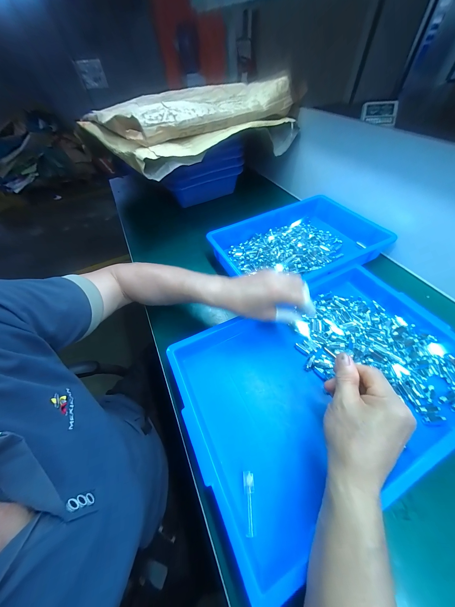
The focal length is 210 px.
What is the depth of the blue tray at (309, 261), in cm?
49.9
